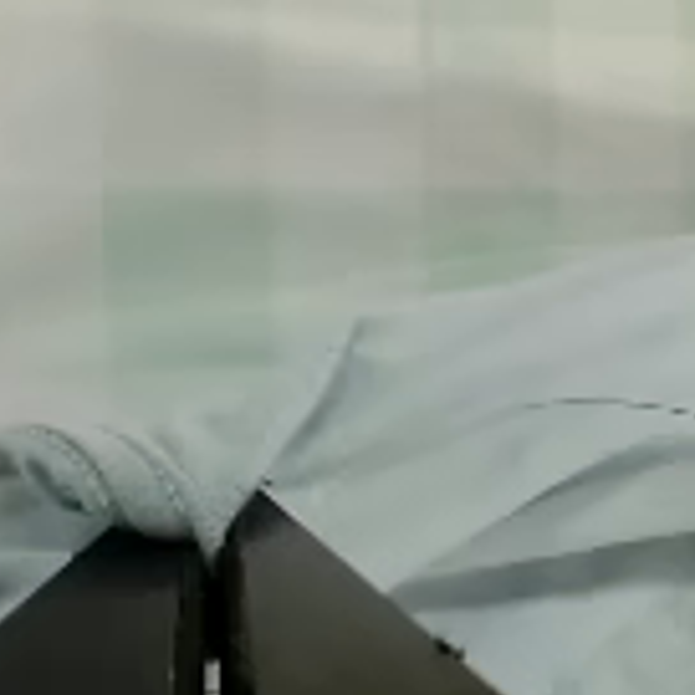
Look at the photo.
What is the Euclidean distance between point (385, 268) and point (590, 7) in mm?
87
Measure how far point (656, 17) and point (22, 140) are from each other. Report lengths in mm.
167
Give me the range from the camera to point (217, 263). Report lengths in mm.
263
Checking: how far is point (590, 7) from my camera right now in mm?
309
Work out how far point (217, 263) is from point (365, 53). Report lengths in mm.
60
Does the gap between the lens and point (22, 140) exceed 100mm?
yes
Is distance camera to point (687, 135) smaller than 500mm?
yes
